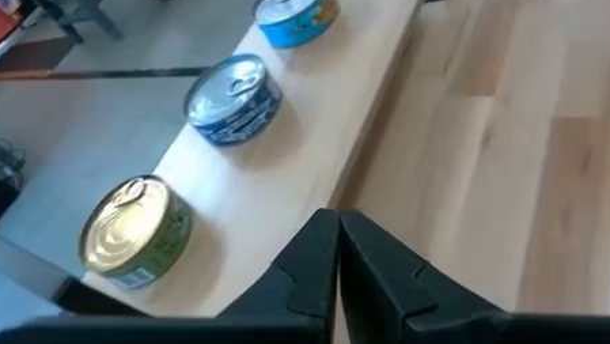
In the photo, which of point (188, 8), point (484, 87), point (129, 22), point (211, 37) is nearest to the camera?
point (484, 87)

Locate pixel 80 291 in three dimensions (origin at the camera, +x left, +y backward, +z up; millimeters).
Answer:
(86, -169, -46)

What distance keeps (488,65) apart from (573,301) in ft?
0.668

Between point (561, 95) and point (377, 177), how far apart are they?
148mm

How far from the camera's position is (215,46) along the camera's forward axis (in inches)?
99.21

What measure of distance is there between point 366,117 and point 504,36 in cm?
15.6

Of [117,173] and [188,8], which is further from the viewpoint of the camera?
[188,8]

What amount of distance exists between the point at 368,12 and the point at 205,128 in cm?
19.0

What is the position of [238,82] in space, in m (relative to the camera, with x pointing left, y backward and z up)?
(0.058, -0.383, 0.079)

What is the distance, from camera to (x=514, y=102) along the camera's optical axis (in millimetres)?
338

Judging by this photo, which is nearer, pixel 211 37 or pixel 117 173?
pixel 117 173

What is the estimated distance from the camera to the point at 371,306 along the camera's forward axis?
2.97 inches

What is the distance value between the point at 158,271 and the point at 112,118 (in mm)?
2515

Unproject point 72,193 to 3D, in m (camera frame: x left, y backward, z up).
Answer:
(1.210, -2.276, -0.113)

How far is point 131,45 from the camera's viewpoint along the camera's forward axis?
310.0cm

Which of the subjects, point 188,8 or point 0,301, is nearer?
point 0,301

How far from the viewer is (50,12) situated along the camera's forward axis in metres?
3.394

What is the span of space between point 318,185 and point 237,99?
10.8cm

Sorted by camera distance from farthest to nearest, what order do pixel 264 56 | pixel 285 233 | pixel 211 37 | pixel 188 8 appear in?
pixel 188 8
pixel 211 37
pixel 264 56
pixel 285 233

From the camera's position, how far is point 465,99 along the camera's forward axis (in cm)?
36.1

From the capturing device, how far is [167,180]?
398 millimetres

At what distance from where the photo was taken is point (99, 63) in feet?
10.395

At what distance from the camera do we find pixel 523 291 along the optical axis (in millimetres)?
260
